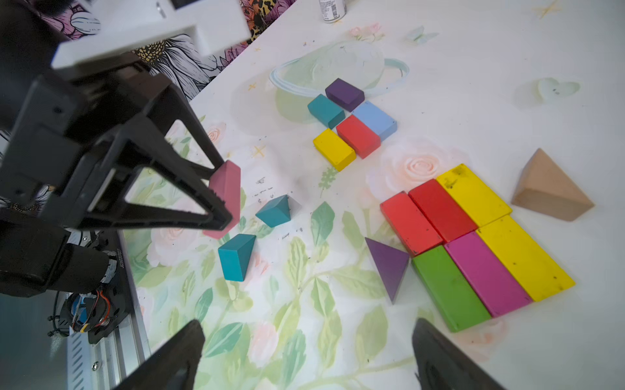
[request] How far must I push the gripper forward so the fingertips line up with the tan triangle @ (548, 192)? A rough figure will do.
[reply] I'd say 10 centimeters.
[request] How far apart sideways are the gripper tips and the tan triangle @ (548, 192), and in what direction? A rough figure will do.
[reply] Roughly 19 centimeters right.
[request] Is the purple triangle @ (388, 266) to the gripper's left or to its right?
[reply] My answer: right.
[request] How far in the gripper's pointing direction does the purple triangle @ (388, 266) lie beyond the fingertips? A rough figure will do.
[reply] 9 centimeters from the fingertips.
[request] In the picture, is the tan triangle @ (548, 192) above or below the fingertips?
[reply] The tan triangle @ (548, 192) appears above the fingertips in the picture.
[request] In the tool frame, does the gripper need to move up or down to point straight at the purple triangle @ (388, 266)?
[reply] The gripper should go down.
